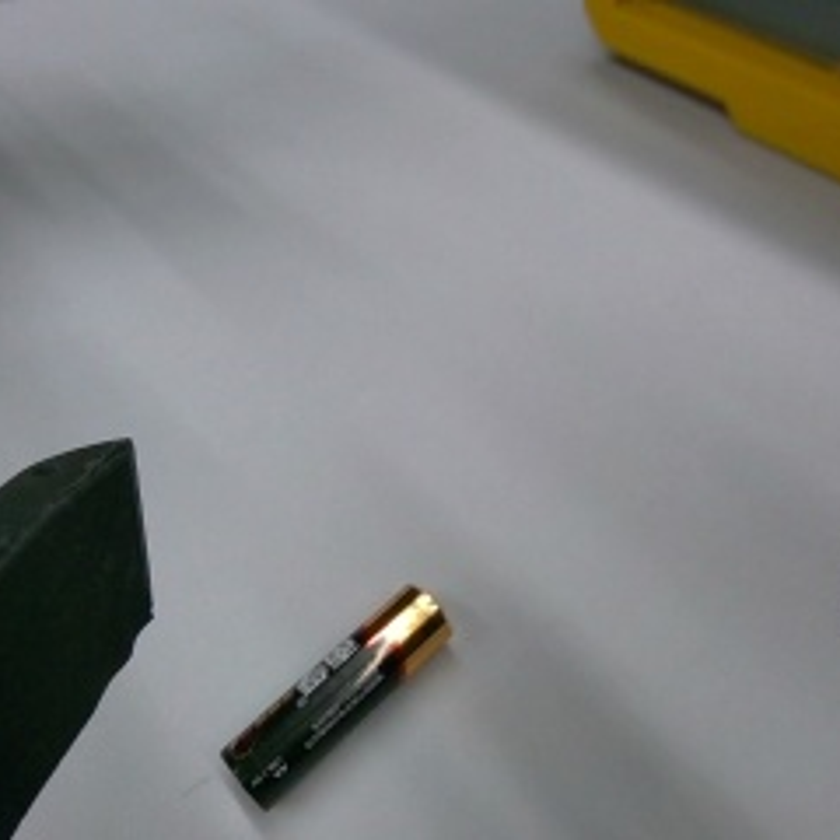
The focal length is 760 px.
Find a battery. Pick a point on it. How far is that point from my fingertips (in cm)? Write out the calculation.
Where the fingertips would meet: at (489, 463), depth ≈ 11.2 cm
Battery: at (337, 694), depth ≈ 14.3 cm
Forward = object depth − fingertip depth = 14.3 − 11.2 = 3.1 cm
Right of the fingertips ≈ -2.6 cm
Down from the fingertips ≈ 4.5 cm
Total distance = √(forward² + right² + down²) = √(3.1² + (-2.6)² + 4.5²) = 6.1 cm
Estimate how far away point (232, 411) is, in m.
0.201
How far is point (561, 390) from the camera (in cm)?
20.0
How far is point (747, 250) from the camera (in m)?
0.230
